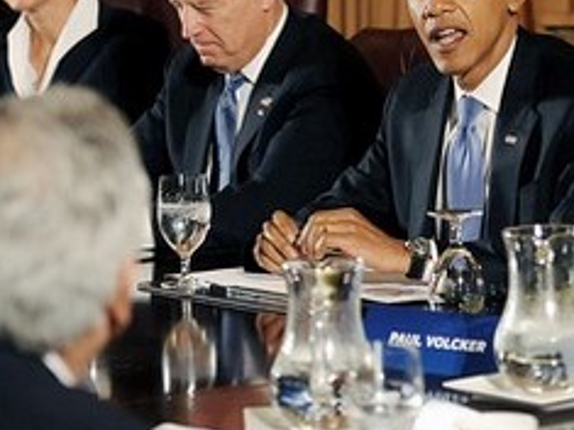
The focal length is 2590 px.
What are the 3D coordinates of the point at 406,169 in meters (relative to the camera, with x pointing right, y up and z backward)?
(0.21, 0.08, -4.63)

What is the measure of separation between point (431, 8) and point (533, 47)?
20cm

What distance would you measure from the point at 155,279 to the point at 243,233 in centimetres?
63

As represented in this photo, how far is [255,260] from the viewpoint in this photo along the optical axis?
4.37 metres

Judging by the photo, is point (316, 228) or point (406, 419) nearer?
point (406, 419)

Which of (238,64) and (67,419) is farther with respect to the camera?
(238,64)

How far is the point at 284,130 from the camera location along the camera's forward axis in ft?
16.4

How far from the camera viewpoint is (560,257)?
118 inches

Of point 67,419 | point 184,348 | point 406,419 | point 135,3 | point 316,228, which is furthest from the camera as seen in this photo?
point 135,3

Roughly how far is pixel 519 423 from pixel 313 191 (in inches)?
95.7

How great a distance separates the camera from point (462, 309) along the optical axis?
11.7 feet

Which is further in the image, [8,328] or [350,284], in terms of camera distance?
[350,284]

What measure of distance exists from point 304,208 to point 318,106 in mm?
294

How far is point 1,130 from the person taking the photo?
2197 mm

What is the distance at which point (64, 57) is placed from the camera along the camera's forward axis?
579 cm

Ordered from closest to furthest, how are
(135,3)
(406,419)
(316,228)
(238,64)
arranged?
(406,419) → (316,228) → (238,64) → (135,3)

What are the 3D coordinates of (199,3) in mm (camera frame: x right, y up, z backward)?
(-172, 412, -5072)

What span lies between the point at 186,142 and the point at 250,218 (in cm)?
48

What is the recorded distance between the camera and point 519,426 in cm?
254

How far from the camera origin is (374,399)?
2.58 meters

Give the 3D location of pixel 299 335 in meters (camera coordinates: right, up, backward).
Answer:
(0.01, -0.13, -2.80)

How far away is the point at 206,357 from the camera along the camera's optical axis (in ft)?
11.4

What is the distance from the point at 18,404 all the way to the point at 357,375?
2.09 ft
